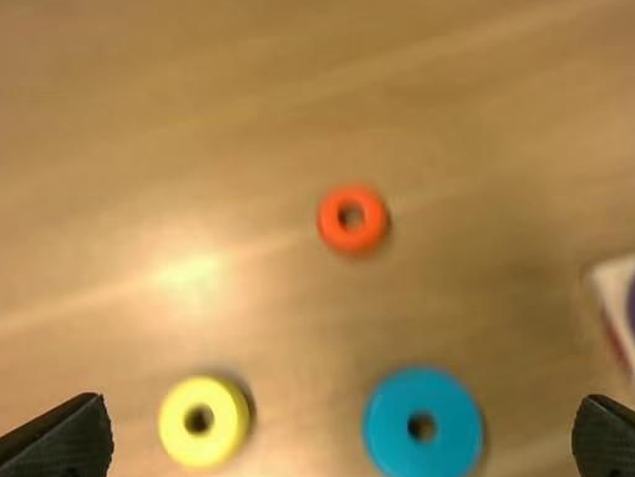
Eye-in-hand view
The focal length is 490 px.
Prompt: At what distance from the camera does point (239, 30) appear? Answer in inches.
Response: 14.5 in

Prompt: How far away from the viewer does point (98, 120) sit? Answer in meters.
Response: 0.353 m

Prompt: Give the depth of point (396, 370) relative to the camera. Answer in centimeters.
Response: 27.4 cm

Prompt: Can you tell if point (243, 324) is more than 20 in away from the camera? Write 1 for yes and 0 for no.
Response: 0

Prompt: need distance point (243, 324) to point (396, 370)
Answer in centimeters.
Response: 9.4 cm

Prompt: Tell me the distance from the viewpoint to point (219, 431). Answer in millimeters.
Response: 252 mm

